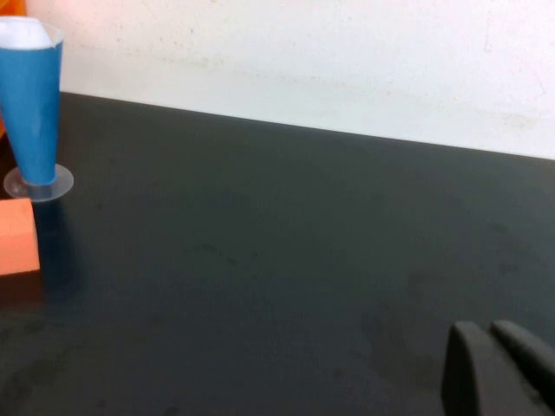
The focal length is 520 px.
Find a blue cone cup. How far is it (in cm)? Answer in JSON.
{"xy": [31, 42], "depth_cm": 37.2}
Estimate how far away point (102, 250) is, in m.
0.404
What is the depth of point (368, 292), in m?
0.422
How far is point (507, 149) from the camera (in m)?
0.635
